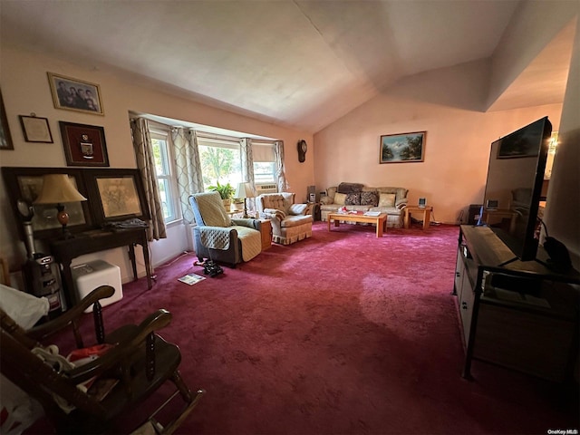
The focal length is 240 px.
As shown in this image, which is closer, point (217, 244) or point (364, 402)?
point (364, 402)

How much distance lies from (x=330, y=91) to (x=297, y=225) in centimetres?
264

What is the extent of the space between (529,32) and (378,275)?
9.95ft

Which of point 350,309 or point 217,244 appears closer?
point 350,309

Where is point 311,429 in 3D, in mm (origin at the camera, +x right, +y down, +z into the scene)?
(107, 1065, 1194)

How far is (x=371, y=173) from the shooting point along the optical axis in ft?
19.6

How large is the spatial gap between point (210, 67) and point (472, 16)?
340 cm

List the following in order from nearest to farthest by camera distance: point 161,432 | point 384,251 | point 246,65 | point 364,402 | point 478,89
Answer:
point 161,432, point 364,402, point 246,65, point 384,251, point 478,89

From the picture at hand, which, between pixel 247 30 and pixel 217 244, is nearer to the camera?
pixel 247 30

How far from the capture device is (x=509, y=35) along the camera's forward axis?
3266mm

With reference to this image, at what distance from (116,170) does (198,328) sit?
6.42ft

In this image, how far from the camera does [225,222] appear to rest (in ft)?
11.8

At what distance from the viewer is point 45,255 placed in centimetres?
204

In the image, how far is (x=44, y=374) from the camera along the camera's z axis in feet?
2.50

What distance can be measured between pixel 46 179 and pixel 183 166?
6.05 feet

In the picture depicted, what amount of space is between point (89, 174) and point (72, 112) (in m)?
0.58

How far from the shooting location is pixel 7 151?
194 cm

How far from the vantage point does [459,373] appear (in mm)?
1463

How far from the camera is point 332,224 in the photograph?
5.57 meters

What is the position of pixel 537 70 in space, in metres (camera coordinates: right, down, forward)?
(2.72, -1.62, 2.61)

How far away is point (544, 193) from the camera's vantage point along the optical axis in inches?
135

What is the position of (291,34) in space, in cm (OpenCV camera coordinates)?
(2, -213, 277)

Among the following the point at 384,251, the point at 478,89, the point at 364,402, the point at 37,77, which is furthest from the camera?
the point at 478,89
